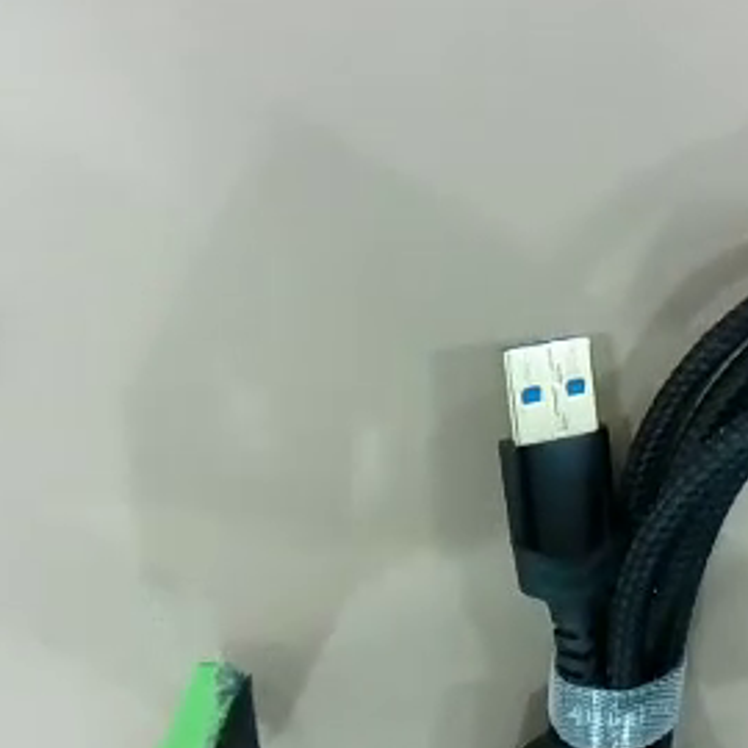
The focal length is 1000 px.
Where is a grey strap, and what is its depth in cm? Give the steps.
Pixel: (591, 718)
Opposite edges: (549, 716), (679, 707)
Apparent span = √((679 - 549)² + (716 - 707)²) = 130 px
Actual span ≈ 1.9 cm
Depth = focal length · actual span / apparent span = 1000 · 1.9 / 130 = 14.6 cm
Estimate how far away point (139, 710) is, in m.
0.15
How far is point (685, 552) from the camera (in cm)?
13.2
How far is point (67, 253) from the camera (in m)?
0.12
